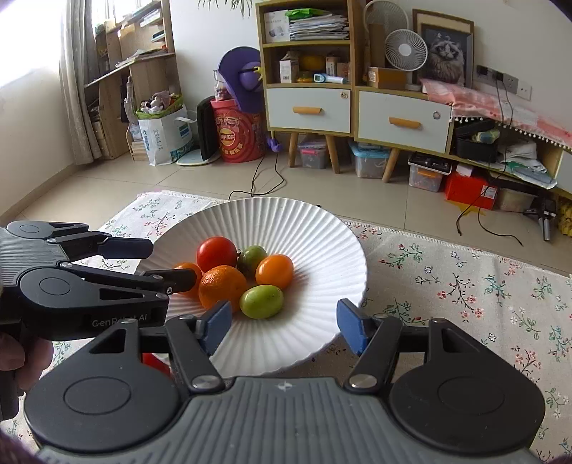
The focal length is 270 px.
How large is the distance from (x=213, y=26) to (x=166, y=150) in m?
0.78

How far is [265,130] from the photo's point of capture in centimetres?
128.6

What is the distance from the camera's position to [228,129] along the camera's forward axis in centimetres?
120.1

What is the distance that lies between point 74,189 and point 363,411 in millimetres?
2064

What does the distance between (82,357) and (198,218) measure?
241mm

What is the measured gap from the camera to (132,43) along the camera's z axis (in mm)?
1364

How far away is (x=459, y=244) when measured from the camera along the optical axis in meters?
0.74

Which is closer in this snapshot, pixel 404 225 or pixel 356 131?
pixel 404 225

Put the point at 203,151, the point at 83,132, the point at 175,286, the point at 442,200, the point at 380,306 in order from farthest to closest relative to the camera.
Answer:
the point at 83,132, the point at 203,151, the point at 442,200, the point at 380,306, the point at 175,286

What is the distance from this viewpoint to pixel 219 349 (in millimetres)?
173

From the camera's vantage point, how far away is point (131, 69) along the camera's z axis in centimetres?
112.1

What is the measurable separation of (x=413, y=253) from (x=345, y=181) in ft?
2.83

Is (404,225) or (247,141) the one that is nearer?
(404,225)

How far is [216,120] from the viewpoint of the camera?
3.950 feet

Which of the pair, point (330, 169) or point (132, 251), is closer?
point (132, 251)

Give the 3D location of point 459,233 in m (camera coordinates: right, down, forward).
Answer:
(0.600, -0.029, 0.767)

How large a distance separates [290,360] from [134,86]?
1.71 metres

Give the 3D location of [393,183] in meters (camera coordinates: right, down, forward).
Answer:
(0.462, -0.247, 1.037)

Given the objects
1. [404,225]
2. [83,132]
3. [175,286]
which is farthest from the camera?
[83,132]

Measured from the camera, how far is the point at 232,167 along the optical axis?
126.1 centimetres

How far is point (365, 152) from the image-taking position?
1.03m

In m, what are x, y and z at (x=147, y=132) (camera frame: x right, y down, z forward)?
(-0.786, -0.636, 1.296)

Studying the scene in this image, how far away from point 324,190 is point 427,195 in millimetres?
429
